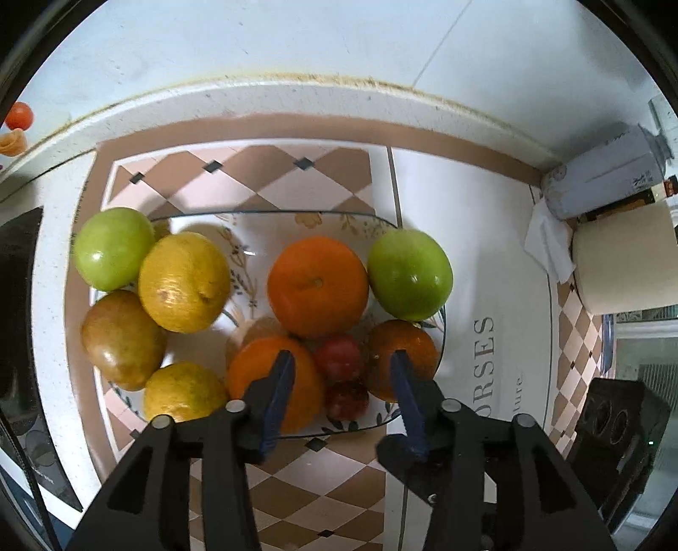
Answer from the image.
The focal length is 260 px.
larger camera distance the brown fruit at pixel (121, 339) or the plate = plate
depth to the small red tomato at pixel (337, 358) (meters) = 0.146
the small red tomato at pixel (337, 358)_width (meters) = 0.028
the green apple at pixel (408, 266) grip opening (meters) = 0.052
